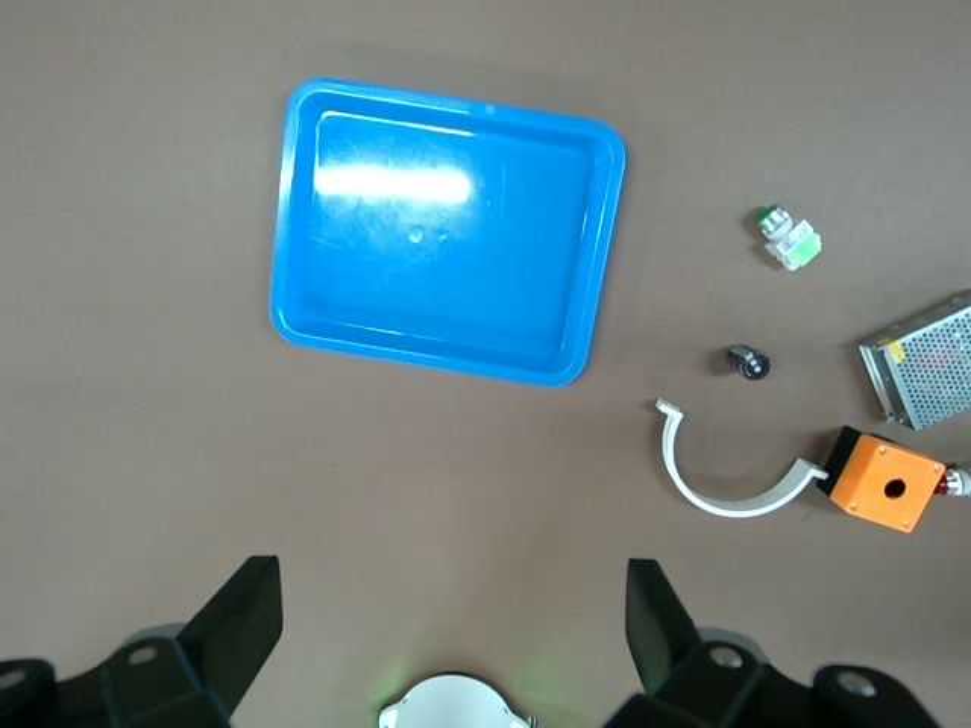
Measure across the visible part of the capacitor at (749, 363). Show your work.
Actual span: about 4.4 cm
Opposite edges: (727, 354), (767, 372)
Apparent span = sqrt((767 - 727)^2 + (372 - 354)^2) = 44 px
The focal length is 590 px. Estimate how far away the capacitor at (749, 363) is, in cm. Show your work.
Distance from the camera = focal length * actual span / apparent span = 590 * 4.4 / 44 = 59.0 cm
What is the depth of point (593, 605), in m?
0.697
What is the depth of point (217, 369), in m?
0.656
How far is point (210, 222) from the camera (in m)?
0.622
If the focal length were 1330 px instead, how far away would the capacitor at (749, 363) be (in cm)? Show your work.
Distance from the camera = focal length * actual span / apparent span = 1330 * 4.4 / 44 = 133.0 cm
